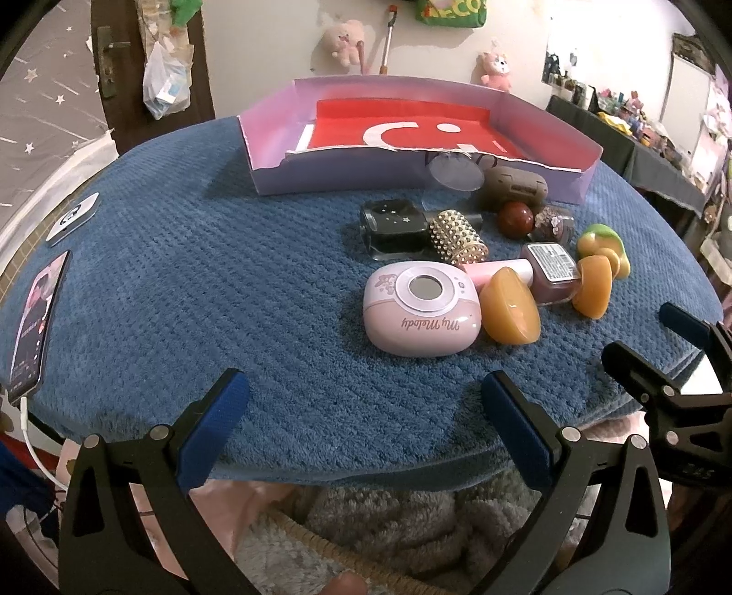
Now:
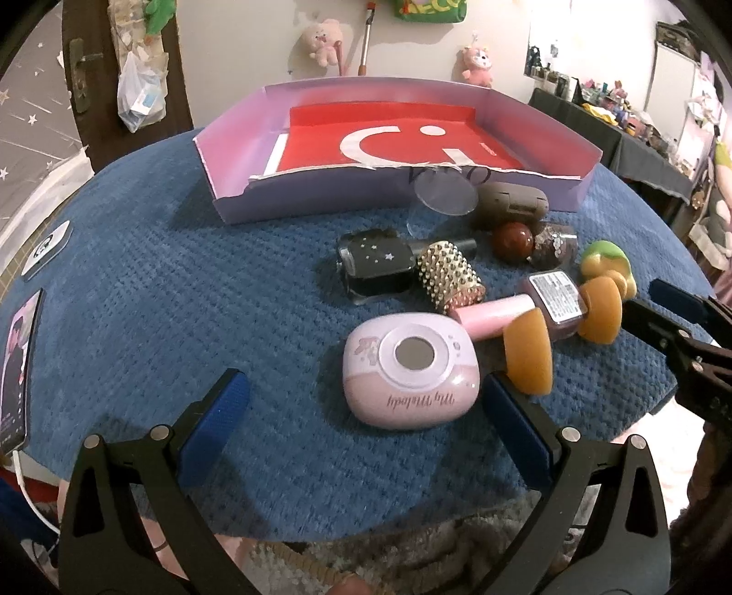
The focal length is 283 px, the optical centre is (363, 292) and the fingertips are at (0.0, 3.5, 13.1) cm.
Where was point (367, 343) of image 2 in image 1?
[386, 278]
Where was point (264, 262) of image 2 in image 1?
[295, 225]
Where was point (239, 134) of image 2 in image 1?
[271, 121]
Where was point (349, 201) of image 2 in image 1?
[371, 179]
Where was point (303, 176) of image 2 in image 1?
[332, 154]
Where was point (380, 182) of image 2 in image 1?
[400, 164]
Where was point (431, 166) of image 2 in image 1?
[444, 151]
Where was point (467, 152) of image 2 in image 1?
[480, 148]
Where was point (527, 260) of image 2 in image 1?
[527, 236]
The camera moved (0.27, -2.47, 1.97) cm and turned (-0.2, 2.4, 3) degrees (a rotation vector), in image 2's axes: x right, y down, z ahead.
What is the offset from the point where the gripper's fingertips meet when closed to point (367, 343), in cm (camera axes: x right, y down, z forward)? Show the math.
Same point in image 1: (386, 278)
Lens distortion: small
With the camera's turn undone = (386, 278) rotated by (0.2, -2.4, -3) degrees = (373, 276)
Shift in y = 276 - 343 = -67 px
Pixels from centre = 276 - 292 = -16 px
Depth = (focal length · move down - pixels from centre · move ahead) / shift = (283 · (-2.47) - (-16) · 1.97) / (-67) = (-699.01 - (-31.52)) / (-67) = -667.49 / (-67) = 10.0 cm
Right of the camera = (x - centre x) · depth / focal length = (367 - 363) · 10.0 / 283 = 0.1 cm
Down from the camera = (y - centre y) · depth / focal length = (343 - 292) · 10.0 / 283 = 1.8 cm
From the fingertips = (right, down, depth) - fingertips = (0.1, 1.8, 10.0) - (0.0, 3.5, 13.1) = (0.1, -1.7, -3.1) cm
Between the fingers? no
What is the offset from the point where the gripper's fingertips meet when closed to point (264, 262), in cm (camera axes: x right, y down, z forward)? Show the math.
Same point in image 1: (295, 225)
Lens distortion: small
With the camera's turn undone = (295, 225) rotated by (0.2, -2.4, -3) degrees = (279, 227)
Shift in y = 227 - 262 = -35 px
Pixels from centre = 227 - 292 = -65 px
Depth = (focal length · move down - pixels from centre · move ahead) / shift = (283 · (-2.47) - (-65) · 1.97) / (-35) = (-699.01 - (-128.05)) / (-35) = -570.96 / (-35) = 16.3 cm
Right of the camera ≈ -6.0 cm
Down from the camera ≈ -1.8 cm
From the fingertips = (right, down, depth) - fingertips = (-6.0, -1.8, 16.3) - (0.0, 3.5, 13.1) = (-6.0, -5.3, 3.2) cm
Between the fingers? no
